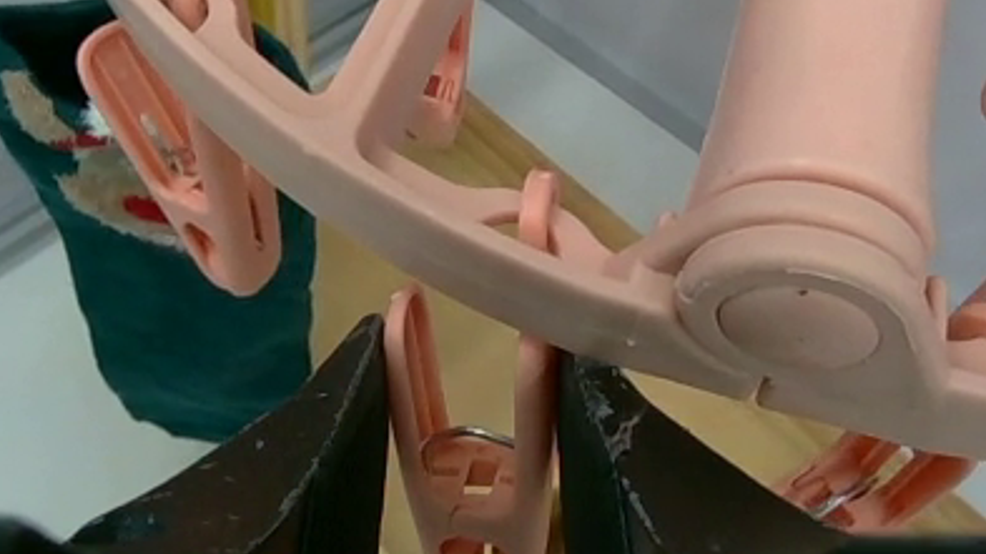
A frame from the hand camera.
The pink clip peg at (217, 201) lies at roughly 15.4 cm from the camera.
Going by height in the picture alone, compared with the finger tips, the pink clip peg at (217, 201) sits higher.
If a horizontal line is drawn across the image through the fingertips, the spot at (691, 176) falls above it.
